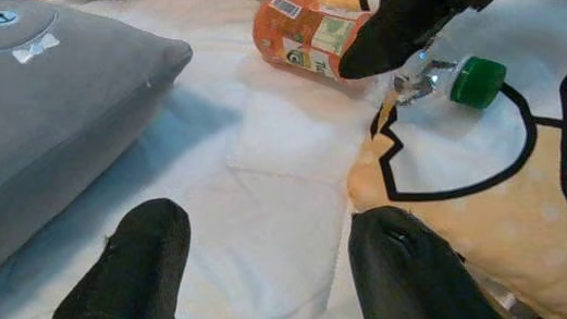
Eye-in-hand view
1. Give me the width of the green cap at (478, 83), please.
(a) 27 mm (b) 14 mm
(a)
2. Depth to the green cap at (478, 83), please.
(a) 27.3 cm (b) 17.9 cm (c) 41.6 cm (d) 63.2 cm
(a)
